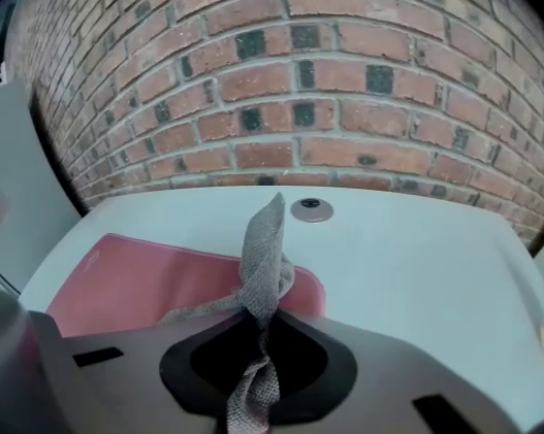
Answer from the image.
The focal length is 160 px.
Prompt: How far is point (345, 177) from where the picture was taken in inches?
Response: 10.5 in

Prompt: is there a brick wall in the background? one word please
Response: yes

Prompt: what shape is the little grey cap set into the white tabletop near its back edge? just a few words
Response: round, like a disc

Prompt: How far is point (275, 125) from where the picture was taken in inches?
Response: 9.2 in

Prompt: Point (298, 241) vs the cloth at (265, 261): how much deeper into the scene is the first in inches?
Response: 3.1 in

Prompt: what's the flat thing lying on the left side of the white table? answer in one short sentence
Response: it's a pink board that looks like a cutting board.

